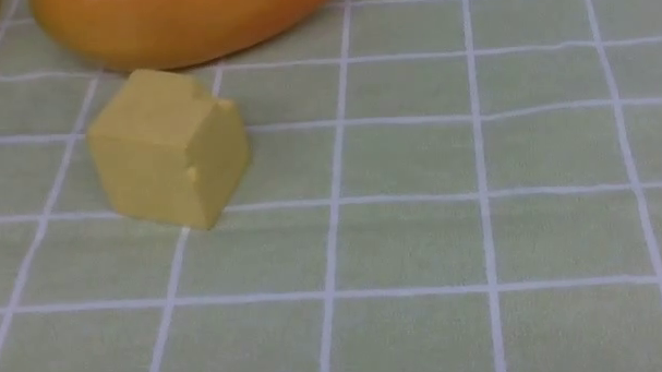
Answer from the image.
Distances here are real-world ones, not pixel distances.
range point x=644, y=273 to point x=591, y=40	0.112 metres
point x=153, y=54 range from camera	0.357 metres
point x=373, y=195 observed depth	0.311 metres
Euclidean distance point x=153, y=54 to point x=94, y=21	0.023 metres
